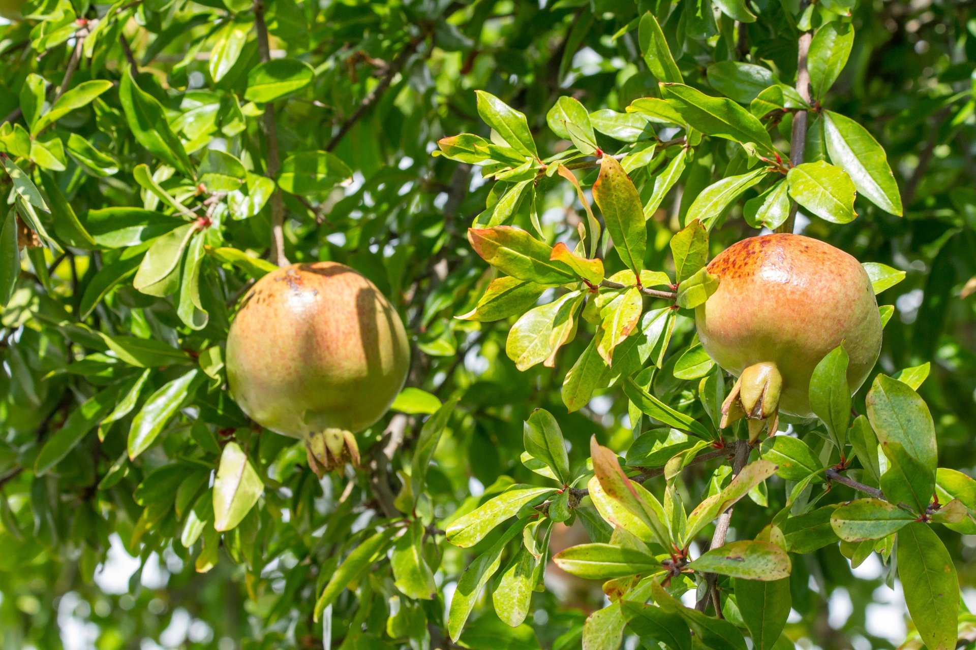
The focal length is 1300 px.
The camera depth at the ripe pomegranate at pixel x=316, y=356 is 60.5 cm.
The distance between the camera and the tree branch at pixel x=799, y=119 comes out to 60.4 cm.
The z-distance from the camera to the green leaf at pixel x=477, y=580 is 57.4 cm.
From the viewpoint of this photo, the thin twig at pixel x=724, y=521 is 50.8 cm away.
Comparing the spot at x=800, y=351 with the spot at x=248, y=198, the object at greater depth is the spot at x=248, y=198.
